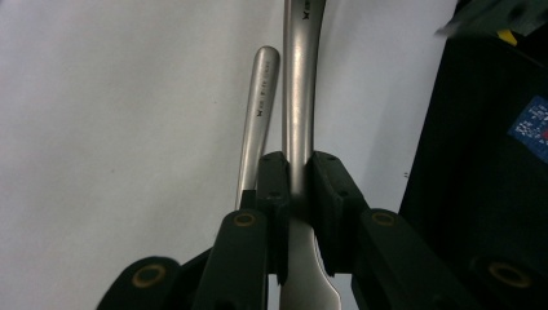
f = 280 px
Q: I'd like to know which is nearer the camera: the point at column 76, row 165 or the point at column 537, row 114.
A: point at column 76, row 165
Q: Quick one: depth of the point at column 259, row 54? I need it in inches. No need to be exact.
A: 6
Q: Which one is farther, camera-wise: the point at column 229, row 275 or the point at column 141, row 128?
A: point at column 141, row 128
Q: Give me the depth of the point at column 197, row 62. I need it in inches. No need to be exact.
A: 5
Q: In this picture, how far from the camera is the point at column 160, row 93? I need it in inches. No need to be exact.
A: 5
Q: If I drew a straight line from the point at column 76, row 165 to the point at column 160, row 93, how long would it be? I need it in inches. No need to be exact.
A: 2
